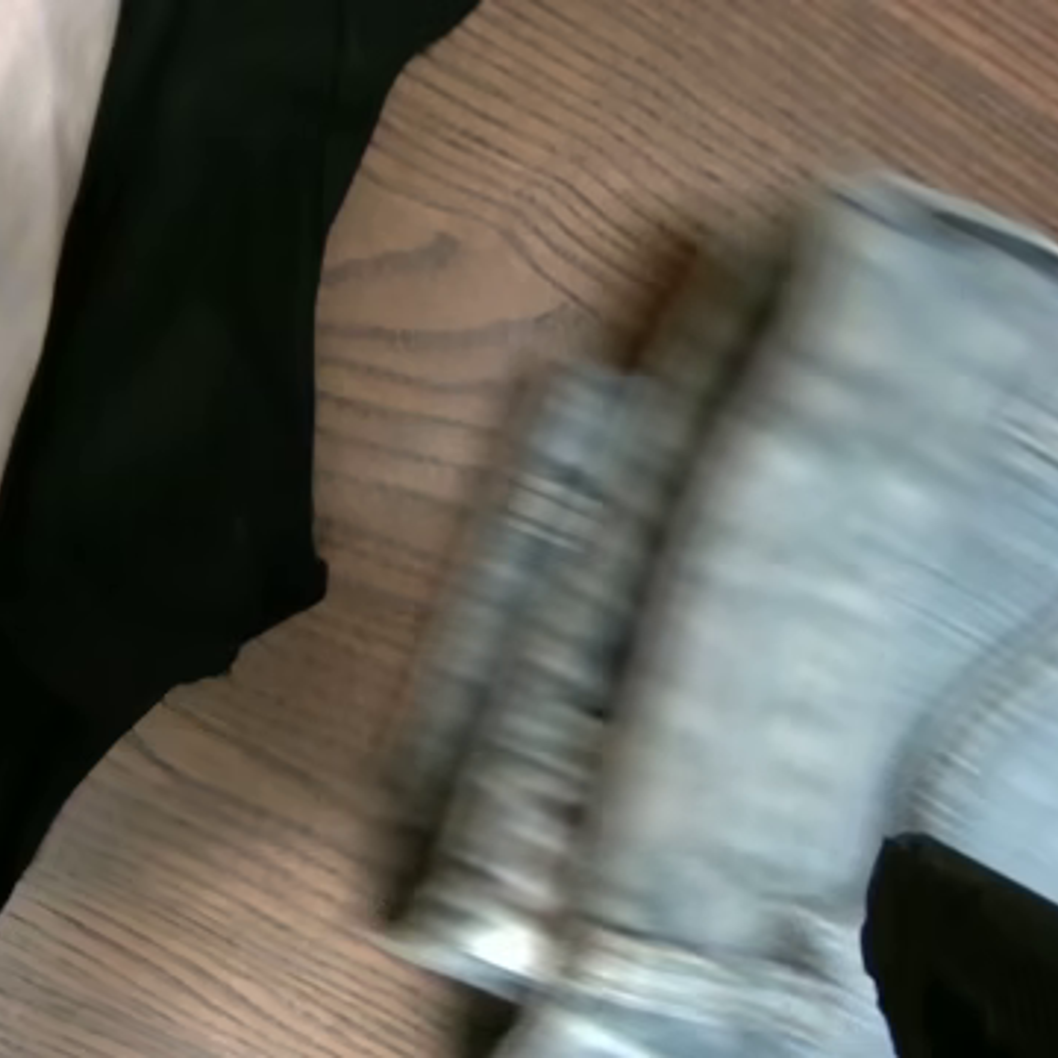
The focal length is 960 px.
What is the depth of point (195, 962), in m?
0.22
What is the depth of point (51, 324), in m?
0.18
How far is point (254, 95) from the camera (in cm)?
18.5
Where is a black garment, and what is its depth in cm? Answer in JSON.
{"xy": [151, 553], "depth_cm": 19.1}
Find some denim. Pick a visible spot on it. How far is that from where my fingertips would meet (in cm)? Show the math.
Where the fingertips would meet: pixel (409, 869), depth: about 9.5 cm
Denim: pixel (483, 915), depth: about 22.8 cm
Ahead = object depth - fingertip depth = 22.8 - 9.5 = 13.3 cm
Right of the fingertips: about 1.6 cm
Down from the fingertips: about 5.8 cm
Distance = sqrt(ahead^2 + right^2 + down^2) = sqrt(13.3^2 + 1.6^2 + 5.8^2) = 14.6 cm
